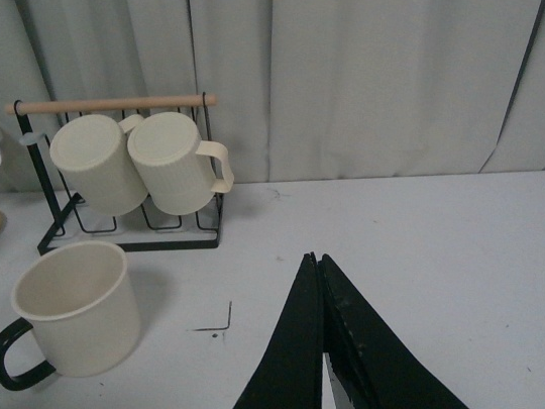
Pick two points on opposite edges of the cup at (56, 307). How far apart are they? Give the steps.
Actual size ≈ 10.8 cm
Edge pixels: (45, 256), (72, 376)
Size in pixels = √((72 - 45)² + (376 - 256)²) = 123 px
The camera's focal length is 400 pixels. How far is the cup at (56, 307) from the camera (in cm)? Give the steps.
Depth = focal length × actual size / size in pixels = 400 × 10.8 / 123 = 35.1 cm
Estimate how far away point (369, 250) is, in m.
0.49
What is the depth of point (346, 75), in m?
0.52
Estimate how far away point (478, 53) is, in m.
0.51
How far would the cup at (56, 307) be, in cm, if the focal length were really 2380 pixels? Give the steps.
Depth = focal length × actual size / size in pixels = 2380 × 10.8 / 123 = 209.0 cm
